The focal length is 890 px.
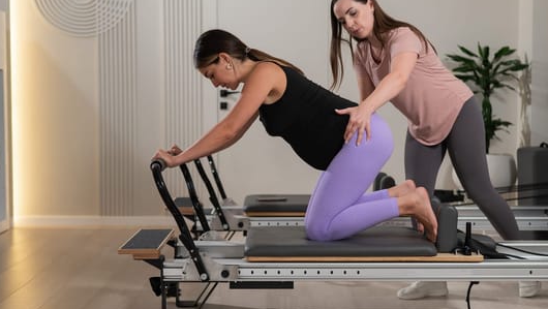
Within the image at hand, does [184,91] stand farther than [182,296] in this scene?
Yes

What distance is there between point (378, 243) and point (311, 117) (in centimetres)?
48

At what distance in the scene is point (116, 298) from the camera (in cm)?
370

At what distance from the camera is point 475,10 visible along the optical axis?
6.14 meters

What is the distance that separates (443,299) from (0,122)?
10.3 feet

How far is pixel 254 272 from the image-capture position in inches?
117

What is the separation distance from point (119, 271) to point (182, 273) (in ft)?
4.66

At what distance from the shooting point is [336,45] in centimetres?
321

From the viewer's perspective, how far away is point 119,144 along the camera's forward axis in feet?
20.0

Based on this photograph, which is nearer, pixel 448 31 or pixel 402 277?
pixel 402 277

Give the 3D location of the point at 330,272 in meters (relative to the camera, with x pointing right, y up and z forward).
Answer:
(0.19, -0.39, 2.96)

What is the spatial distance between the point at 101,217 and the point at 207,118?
1.00 meters

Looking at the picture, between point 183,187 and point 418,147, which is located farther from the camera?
point 183,187

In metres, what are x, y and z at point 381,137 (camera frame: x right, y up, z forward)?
(0.36, 0.06, 3.00)

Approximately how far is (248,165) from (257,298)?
2563 mm

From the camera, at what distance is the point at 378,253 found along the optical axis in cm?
295

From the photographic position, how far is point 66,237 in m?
5.52

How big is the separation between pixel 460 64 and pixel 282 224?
8.16 ft

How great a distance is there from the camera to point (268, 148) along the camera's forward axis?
6.17 m

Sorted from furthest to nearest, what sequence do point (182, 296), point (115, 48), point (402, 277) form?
point (115, 48) > point (182, 296) > point (402, 277)

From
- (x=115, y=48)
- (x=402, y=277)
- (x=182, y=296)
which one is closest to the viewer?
(x=402, y=277)

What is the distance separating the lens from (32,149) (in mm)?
6106

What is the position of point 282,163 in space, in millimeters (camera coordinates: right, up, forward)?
(61, -65, 6172)
